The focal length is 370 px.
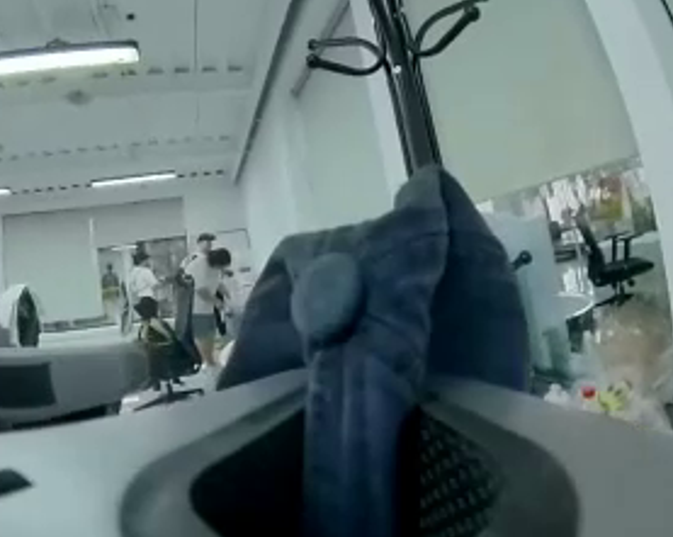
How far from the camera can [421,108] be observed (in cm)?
47.4

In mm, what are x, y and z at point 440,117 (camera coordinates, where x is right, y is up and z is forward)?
(392, 553, 1253)

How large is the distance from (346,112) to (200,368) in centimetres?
243.8

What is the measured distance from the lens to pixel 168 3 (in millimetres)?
1952

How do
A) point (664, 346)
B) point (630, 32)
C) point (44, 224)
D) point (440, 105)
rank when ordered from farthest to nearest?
point (44, 224) > point (440, 105) > point (664, 346) > point (630, 32)

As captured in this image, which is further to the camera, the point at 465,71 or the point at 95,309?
the point at 95,309

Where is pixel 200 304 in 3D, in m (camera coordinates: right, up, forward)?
(-1.204, -0.346, 3.231)

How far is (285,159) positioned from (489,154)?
2.265 metres

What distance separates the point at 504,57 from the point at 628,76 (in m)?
0.487

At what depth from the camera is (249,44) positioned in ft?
8.709

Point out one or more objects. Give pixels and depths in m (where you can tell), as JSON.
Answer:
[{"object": "cap", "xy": [358, 317]}, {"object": "rack", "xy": [389, 49], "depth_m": 0.459}]

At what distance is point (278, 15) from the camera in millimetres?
2082

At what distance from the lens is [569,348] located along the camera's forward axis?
128.7 cm

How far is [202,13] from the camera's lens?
213.1 centimetres

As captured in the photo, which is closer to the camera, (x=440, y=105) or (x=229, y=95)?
(x=440, y=105)

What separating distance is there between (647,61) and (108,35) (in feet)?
10.254

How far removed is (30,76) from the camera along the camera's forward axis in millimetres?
2358

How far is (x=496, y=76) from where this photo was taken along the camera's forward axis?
947 millimetres
